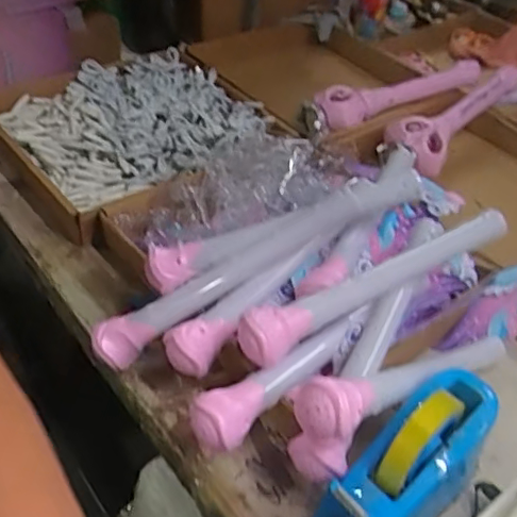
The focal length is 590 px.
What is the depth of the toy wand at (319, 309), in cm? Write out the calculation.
Edges: (243, 353), (496, 209)
Physical size ≈ 29.6 cm
Apparent size = √((496 - 243)² + (353 - 209)²) = 291 px
Distance = focal length · physical size / apparent size = 590 · 29.6 / 291 = 60.0 cm
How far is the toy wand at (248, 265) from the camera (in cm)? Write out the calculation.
Edges: (97, 354), (413, 155)
Physical size ≈ 39.7 cm
Apparent size = √((413 - 97)² + (354 - 155)²) = 373 px
Distance = focal length · physical size / apparent size = 590 · 39.7 / 373 = 62.8 cm
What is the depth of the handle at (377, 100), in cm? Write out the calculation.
Edges: (314, 103), (481, 71)
Physical size ≈ 30.2 cm
Apparent size = √((481 - 314)² + (103 - 71)²) = 170 px
Distance = focal length · physical size / apparent size = 590 · 30.2 / 170 = 104.8 cm
